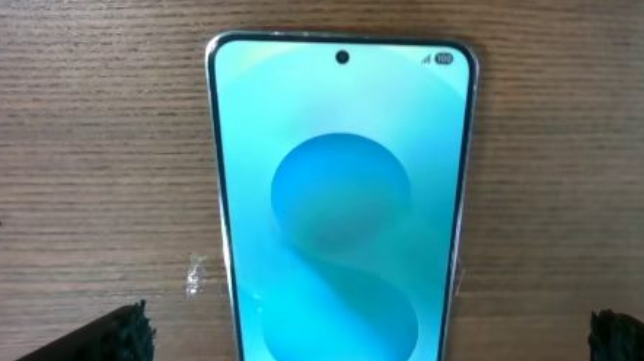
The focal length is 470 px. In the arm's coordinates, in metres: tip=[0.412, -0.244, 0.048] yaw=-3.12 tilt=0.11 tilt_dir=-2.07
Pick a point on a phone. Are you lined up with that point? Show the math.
Phone: at (343, 108)
Going straight down, the gripper lands at: (370, 223)
Error right in the picture ≈ -0.007 m
Error up in the picture ≈ 0.035 m
Picture right, in the arm's axes = (cos(yaw), sin(yaw)) = (cos(-3.12), sin(-3.12)) = (-1.000, -0.022)
Picture up, in the arm's axes = (-sin(yaw), cos(yaw)) = (0.022, -1.000)
Move = error right * picture right + error up * picture up = -0.007 * (-1.000, -0.022) + 0.035 * (0.022, -1.000) = (0.008, -0.035) m
New position = tip + move = (0.412, -0.244) + (0.008, -0.035) = (0.420, -0.279) m
Length of the move = sqrt(0.008^2 + (-0.035)^2) = 0.036 m
Lined up (within 0.02 m)? 0.036 >= 0.02, so no
